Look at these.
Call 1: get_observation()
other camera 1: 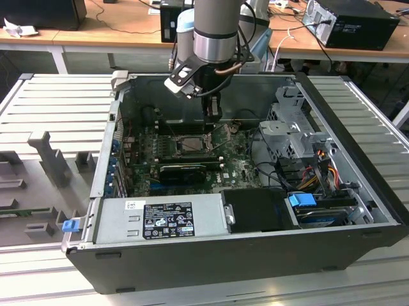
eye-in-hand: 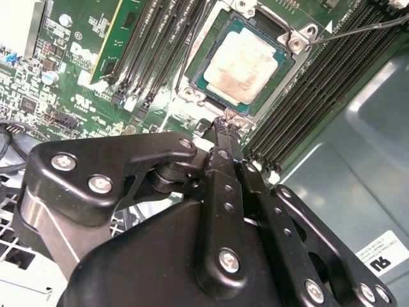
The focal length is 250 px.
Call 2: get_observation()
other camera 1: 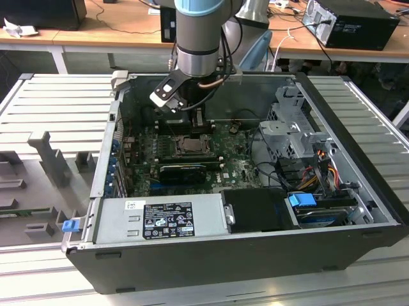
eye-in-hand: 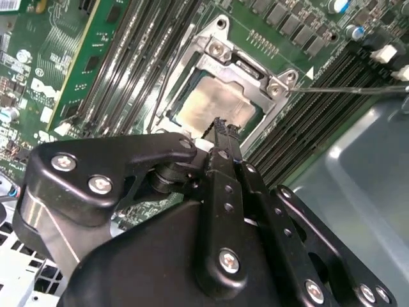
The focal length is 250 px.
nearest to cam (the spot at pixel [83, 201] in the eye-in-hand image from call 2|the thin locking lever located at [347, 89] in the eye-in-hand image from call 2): the spot at pixel [83, 201] in the eye-in-hand image from call 2
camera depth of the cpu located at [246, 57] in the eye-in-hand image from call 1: 18 centimetres
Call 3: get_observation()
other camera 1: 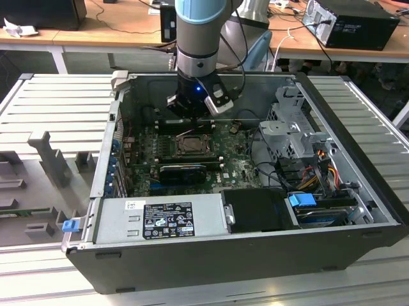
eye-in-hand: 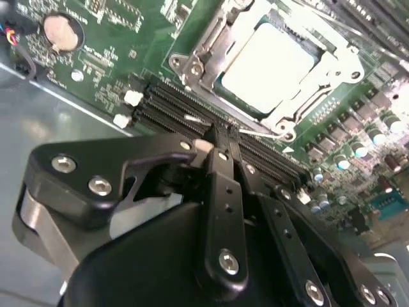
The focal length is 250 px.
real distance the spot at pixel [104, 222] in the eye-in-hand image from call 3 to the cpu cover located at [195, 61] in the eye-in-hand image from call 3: 11 centimetres
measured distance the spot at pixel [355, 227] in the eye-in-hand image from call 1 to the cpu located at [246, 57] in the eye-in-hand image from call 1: 13 centimetres
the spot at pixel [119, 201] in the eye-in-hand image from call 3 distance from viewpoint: 7 centimetres
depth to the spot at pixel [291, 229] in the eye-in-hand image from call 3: 9 centimetres
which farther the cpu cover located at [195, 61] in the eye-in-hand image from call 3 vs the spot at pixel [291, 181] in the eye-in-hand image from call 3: the spot at pixel [291, 181] in the eye-in-hand image from call 3
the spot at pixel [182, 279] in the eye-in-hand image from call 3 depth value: 6 centimetres
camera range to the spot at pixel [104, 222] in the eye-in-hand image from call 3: 7 centimetres
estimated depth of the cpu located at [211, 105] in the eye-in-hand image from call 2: 17 centimetres
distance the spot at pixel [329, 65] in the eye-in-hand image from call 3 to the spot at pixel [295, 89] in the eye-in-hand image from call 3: 2 centimetres
